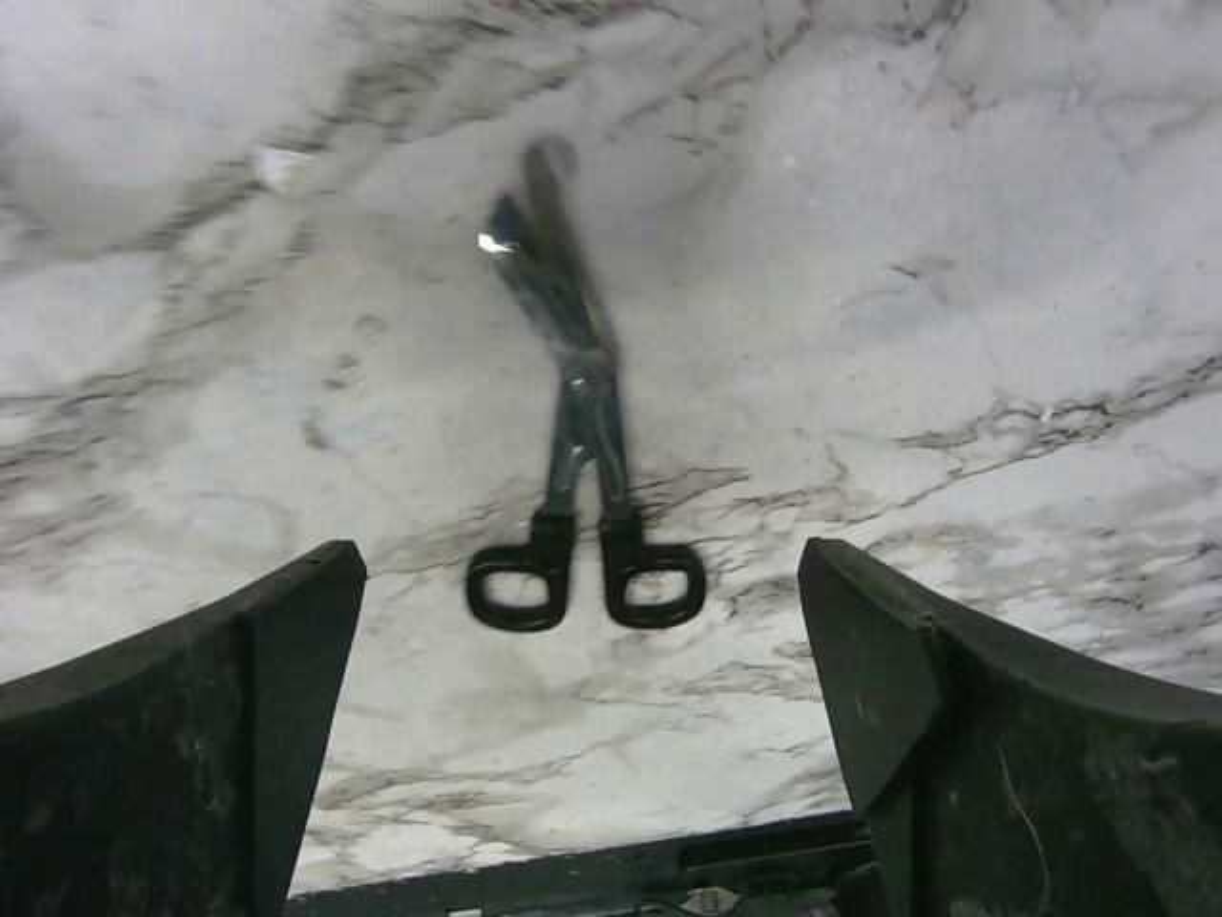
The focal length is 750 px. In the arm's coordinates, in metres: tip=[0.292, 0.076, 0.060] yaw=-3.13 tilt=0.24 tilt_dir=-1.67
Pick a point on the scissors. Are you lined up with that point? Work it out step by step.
Scissors: pixel (531, 243)
Going straight down, the gripper lands at: (578, 421)
Error right in the image: about -0.009 m
Error up in the image: about 0.046 m
Image right, in the arm's axes = (cos(yaw), sin(yaw)) = (cos(-3.13), sin(-3.13)) = (-1.000, -0.012)
Image up, in the arm's axes = (-sin(yaw), cos(yaw)) = (0.012, -1.000)
Move = error right * image right + error up * image up = -0.009 * (-1.000, -0.012) + 0.046 * (0.012, -1.000) = (0.010, -0.046) m
New position = tip + move = (0.292, 0.076) + (0.010, -0.046) = (0.302, 0.030) m
Length of the move = sqrt(0.010^2 + (-0.046)^2) = 0.047 m
Lined up (within 0.02 m)? 0.047 >= 0.02, so no
